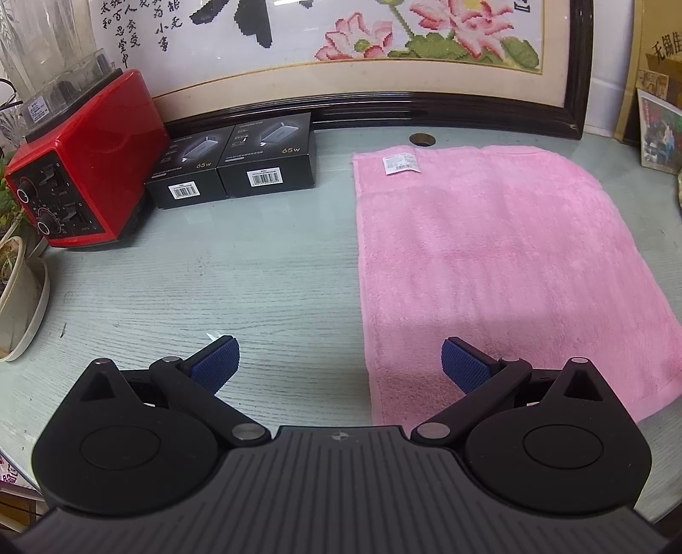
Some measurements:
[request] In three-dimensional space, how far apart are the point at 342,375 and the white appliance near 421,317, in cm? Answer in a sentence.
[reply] There isn't a white appliance in this view.
[request] Give a pixel on a pink towel, and its distance along the optical axis in cm.
[reply] 490,264, 25.9 centimeters
[request] What is the depth value of the red appliance, in cm? Answer in a sentence.
[reply] Seen from the camera, the red appliance lies at a depth of 23.5 centimeters.
[request] At which pixel can you see a white label, and how far away, in cm?
[reply] 400,163, 35.1 centimeters
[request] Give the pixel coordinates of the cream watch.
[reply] No cream watch in view, so I can't say.
[request] What depth would a depth sensor at the camera report for the point at 202,256, in cm? Answer in a sentence.
[reply] The distance from the camera to the point at 202,256 is 30.9 centimeters.
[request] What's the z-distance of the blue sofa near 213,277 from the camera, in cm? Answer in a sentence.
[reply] The camera can't see the blue sofa from here.
